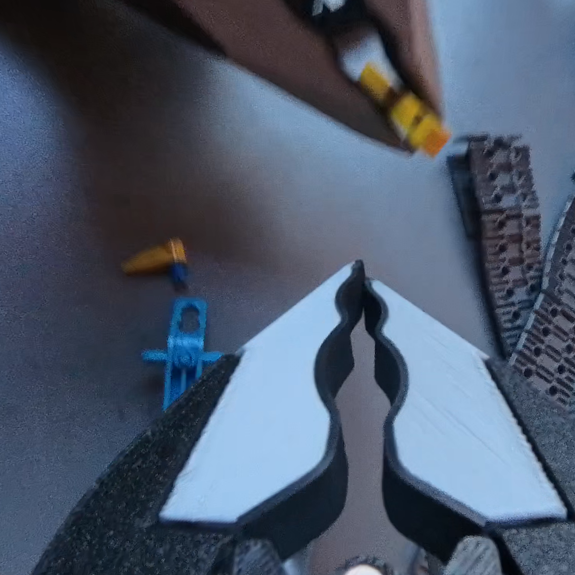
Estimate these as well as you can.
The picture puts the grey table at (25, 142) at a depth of 7 inches.
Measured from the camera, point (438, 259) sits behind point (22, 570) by 2 inches.
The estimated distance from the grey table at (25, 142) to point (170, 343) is 4 inches.
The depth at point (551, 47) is 10 inches.
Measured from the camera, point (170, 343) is 6 inches away.
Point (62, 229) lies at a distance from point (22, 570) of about 5 inches.
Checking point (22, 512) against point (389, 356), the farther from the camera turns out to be point (22, 512).
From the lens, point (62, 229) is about 7 inches away.
